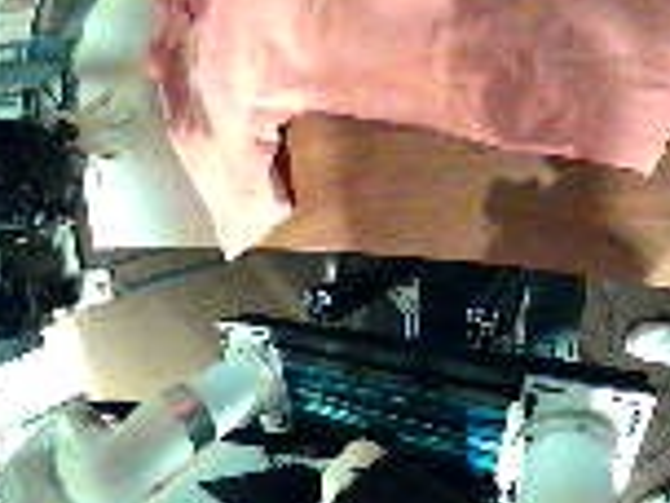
Behind the point at 478,59, at a greater camera distance, sits the point at 310,416, by 10.8 in.
Seen from the camera, the point at 169,112 lies further off than the point at 614,147 by about 10.3 in.
The camera is separated from the point at 434,394 by 13.4 in.
The point at 253,112 sits 13.0 in from the camera.
The point at 359,81 is at a depth of 9.9 in.
The point at 478,59 and the point at 310,416 sit about 19.3 in from each other.
The distance separating the point at 434,394 and the point at 253,112 is roughly 14.0 in.
